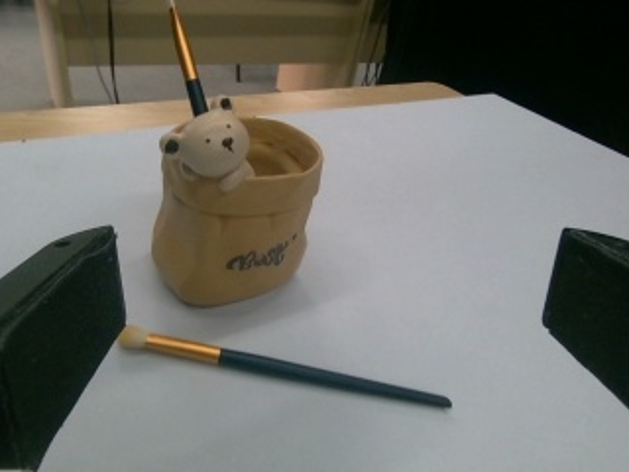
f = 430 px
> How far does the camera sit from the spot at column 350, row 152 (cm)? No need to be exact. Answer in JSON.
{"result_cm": 40}
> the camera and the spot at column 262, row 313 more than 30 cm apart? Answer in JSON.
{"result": false}
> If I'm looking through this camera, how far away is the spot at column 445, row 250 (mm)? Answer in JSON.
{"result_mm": 305}
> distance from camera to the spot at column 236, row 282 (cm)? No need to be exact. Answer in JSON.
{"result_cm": 21}
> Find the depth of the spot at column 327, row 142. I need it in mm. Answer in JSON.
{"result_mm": 407}
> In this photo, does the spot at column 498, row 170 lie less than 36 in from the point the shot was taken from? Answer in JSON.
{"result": true}
